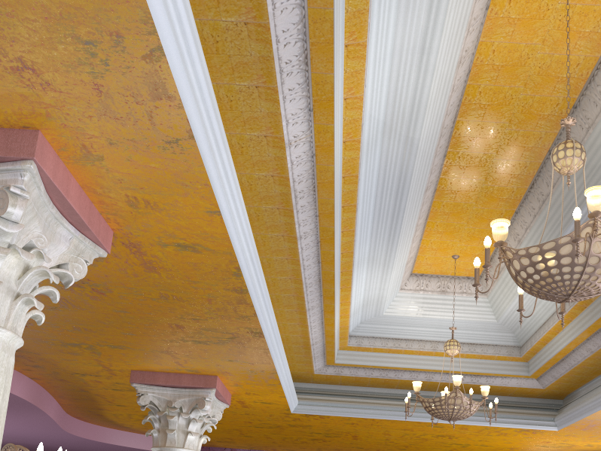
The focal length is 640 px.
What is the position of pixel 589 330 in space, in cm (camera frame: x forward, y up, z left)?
(700, -112, -321)

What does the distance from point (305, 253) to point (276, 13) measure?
8.57 feet

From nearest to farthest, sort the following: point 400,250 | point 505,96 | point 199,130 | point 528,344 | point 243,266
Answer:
point 199,130 → point 243,266 → point 505,96 → point 400,250 → point 528,344

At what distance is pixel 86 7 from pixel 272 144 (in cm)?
176

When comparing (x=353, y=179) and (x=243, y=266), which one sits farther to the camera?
(x=353, y=179)

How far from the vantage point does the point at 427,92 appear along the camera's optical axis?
4.78 m

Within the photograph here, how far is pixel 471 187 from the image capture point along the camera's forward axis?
6684 millimetres

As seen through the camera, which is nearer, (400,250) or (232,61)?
(232,61)

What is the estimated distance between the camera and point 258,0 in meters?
3.33

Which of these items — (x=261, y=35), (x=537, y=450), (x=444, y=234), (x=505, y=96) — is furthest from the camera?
(x=537, y=450)

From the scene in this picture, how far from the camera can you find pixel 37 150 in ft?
11.0

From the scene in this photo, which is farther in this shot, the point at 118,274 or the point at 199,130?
the point at 118,274

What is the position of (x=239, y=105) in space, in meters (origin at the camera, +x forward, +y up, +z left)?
(4.00, 0.65, 0.34)

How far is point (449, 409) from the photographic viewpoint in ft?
22.9

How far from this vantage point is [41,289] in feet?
12.5

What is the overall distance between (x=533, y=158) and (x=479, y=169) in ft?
1.63

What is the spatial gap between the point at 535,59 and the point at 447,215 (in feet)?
7.75

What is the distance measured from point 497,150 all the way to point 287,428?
21.3 ft

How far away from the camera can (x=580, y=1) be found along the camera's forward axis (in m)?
4.64

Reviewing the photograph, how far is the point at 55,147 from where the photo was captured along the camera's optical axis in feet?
11.5

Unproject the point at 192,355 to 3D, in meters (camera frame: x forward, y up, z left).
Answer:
(6.87, -1.37, 1.17)

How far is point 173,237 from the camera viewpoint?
14.1ft

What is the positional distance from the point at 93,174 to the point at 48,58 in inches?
34.2
